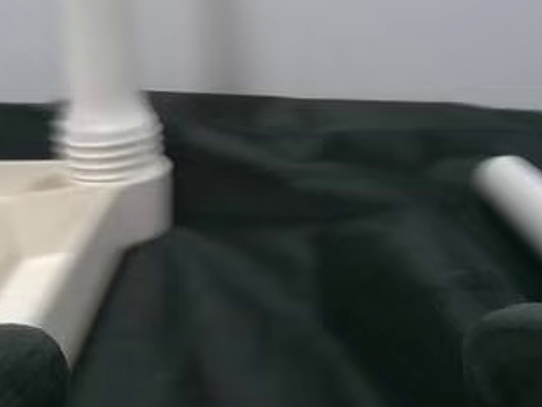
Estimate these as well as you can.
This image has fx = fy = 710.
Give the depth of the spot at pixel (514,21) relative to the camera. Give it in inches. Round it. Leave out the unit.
20

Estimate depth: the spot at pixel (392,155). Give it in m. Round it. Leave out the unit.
0.41

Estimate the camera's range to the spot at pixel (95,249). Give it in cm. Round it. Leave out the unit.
28

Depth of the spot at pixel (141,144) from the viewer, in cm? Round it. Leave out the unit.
34

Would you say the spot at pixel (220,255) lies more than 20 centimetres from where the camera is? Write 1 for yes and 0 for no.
1

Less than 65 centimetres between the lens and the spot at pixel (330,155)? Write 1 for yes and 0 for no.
1

